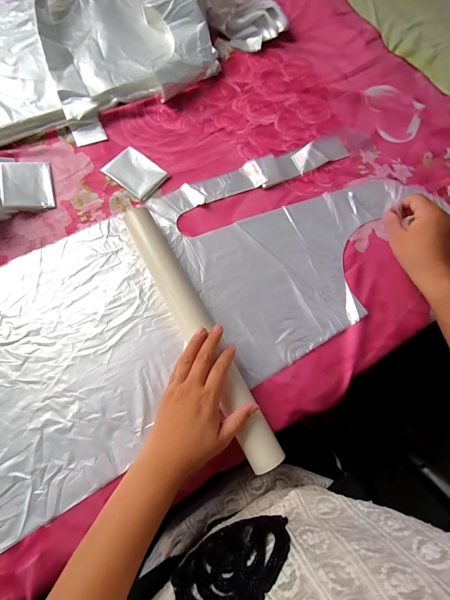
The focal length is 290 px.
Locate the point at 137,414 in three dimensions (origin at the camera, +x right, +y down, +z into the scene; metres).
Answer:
(-0.105, 0.139, 0.356)

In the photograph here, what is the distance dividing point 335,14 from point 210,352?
0.725 m

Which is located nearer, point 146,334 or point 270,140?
point 146,334

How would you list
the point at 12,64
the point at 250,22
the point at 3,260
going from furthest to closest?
1. the point at 250,22
2. the point at 12,64
3. the point at 3,260

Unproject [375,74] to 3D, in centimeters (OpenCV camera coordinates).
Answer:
(28.0, -42.1, 54.8)

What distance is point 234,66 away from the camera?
545mm

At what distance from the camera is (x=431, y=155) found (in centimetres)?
50.4

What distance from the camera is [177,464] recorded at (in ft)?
0.919

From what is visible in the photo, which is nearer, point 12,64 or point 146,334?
point 146,334

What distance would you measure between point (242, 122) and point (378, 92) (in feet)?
0.861

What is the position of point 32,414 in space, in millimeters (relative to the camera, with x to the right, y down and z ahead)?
(-227, 135, 347)

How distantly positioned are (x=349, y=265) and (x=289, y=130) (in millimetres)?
265

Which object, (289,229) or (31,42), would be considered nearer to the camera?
(289,229)

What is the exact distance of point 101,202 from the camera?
0.441m

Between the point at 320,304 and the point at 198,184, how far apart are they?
0.260 metres

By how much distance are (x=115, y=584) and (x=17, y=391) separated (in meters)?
0.231

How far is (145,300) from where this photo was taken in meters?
0.401

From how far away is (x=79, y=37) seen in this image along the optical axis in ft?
1.690

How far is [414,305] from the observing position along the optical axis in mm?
420

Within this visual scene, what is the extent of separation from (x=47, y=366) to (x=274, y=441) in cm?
28.8

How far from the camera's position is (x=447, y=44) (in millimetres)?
576

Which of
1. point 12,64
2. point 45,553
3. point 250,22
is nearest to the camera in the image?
point 45,553

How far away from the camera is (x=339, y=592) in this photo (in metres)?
0.190
